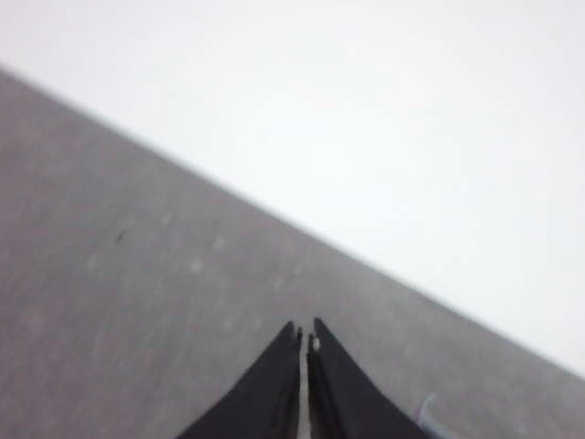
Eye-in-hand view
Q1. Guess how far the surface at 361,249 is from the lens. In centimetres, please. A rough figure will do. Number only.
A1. 80

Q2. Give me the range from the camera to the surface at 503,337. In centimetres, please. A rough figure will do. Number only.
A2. 86

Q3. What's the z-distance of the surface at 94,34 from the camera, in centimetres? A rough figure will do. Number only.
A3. 66

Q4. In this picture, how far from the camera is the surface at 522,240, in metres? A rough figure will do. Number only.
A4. 0.79

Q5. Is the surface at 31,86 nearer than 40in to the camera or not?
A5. Yes.

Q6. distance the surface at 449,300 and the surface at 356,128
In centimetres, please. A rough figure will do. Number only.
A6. 34

